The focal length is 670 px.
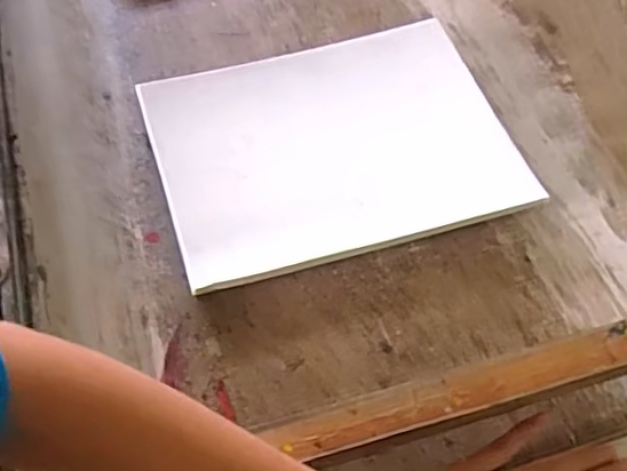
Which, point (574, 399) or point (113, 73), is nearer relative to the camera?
point (574, 399)

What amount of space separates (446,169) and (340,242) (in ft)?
0.344

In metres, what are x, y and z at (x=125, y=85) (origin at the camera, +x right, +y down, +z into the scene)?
(-0.163, -0.130, 0.578)

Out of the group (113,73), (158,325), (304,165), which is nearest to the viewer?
(158,325)

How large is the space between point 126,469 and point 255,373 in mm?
148

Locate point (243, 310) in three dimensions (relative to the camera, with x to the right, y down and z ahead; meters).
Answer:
(-0.050, 0.053, 0.469)

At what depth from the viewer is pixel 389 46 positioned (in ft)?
1.911

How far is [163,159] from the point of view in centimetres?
52.2

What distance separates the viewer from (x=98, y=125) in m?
0.553

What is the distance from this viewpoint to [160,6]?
2.074 feet

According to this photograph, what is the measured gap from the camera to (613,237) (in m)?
0.511

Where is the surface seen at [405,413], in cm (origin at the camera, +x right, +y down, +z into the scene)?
(5.4, 10.4, 39.0)

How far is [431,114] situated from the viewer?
0.543m

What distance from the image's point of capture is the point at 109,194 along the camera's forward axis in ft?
1.701

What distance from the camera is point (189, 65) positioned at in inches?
23.42

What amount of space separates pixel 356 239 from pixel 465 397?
0.489 feet

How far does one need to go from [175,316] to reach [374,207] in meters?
0.169

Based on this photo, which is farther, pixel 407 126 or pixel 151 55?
pixel 151 55

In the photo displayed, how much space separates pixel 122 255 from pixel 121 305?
0.134 feet

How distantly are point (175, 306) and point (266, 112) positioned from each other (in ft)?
0.587

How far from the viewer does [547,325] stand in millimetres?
473

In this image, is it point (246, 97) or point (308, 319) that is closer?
point (308, 319)

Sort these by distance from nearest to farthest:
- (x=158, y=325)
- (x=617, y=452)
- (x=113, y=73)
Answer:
1. (x=617, y=452)
2. (x=158, y=325)
3. (x=113, y=73)
